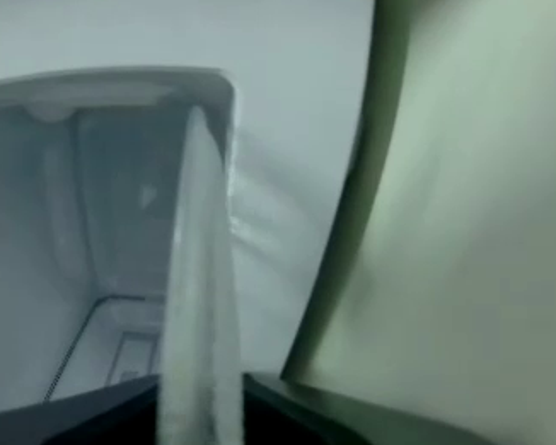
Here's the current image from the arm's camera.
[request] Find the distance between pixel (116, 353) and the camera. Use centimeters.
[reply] 27.0
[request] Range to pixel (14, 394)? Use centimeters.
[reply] 12.6
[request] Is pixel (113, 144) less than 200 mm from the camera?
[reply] No
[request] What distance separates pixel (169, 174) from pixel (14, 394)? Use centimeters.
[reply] 30.7
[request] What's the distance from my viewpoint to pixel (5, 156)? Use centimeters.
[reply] 13.6
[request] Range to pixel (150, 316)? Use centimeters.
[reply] 34.4
